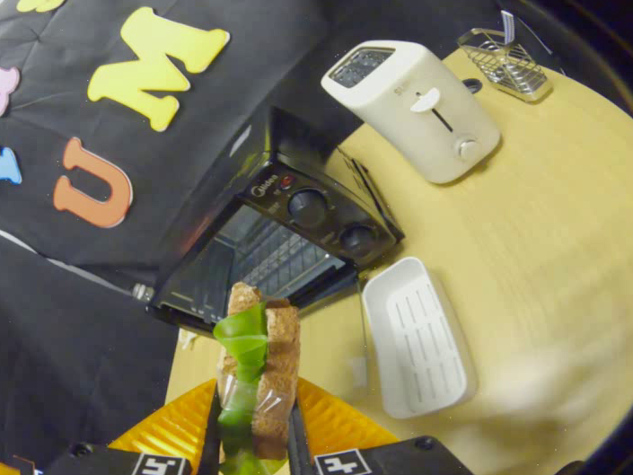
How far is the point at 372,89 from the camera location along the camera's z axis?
0.254 m

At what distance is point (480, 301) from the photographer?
0.238m

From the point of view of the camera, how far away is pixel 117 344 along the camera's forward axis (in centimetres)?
91.0

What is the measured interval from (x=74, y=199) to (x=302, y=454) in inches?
38.20

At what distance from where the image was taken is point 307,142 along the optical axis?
0.328 meters

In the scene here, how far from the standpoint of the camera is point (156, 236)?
0.793 meters

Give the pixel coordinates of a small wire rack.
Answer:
[506,64]

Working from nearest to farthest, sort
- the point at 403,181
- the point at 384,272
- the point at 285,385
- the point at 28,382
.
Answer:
1. the point at 285,385
2. the point at 384,272
3. the point at 403,181
4. the point at 28,382

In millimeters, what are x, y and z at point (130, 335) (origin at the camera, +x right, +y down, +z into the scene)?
(-720, 439, 900)

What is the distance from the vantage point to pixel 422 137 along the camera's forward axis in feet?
0.948

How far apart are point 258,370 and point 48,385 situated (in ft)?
4.119

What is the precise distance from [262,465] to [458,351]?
17.4cm

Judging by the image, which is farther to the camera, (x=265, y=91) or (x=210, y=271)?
(x=265, y=91)

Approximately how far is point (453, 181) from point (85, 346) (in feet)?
4.461

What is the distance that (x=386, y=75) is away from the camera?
0.798ft

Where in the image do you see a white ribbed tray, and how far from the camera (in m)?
[415, 338], 0.249 m

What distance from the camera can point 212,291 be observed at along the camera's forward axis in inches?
17.41

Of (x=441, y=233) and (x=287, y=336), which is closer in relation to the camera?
(x=287, y=336)

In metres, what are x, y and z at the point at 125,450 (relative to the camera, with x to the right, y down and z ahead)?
(-0.053, 0.075, 0.050)

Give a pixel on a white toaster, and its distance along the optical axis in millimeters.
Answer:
(414, 110), 262 millimeters
